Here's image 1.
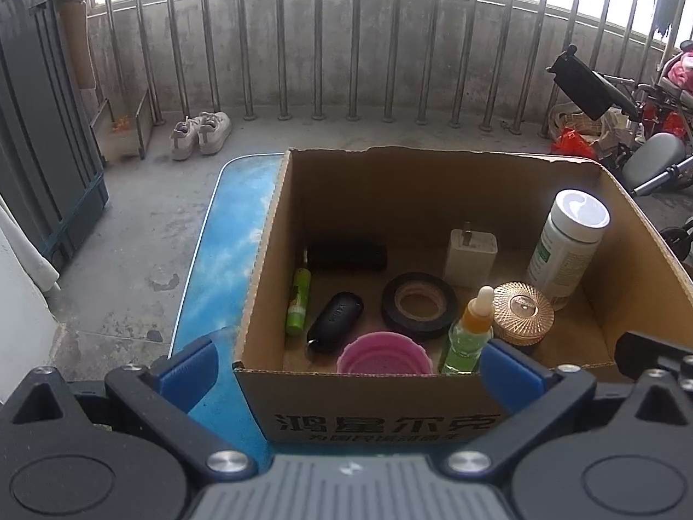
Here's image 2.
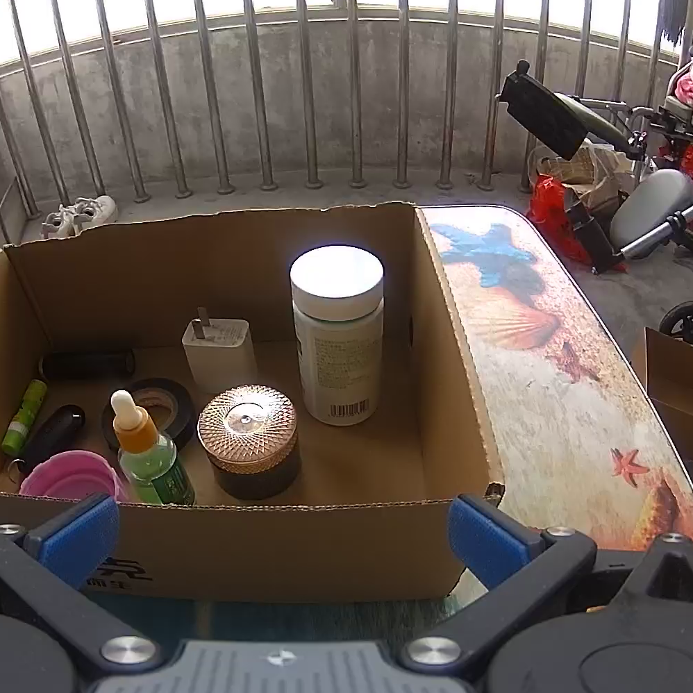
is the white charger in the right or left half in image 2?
Left.

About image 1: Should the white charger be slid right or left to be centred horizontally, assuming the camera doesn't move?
Left.

